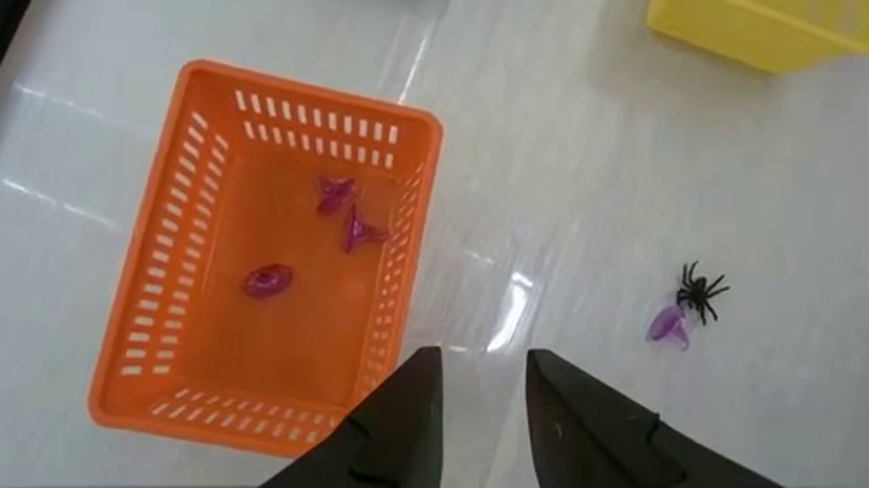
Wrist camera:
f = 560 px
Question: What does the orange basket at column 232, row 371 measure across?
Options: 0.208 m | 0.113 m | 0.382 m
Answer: 0.113 m

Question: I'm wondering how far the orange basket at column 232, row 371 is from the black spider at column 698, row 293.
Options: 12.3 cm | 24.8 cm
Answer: 24.8 cm

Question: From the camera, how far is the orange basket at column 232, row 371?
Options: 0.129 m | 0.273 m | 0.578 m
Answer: 0.273 m

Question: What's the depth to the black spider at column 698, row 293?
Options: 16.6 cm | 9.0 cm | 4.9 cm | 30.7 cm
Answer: 30.7 cm

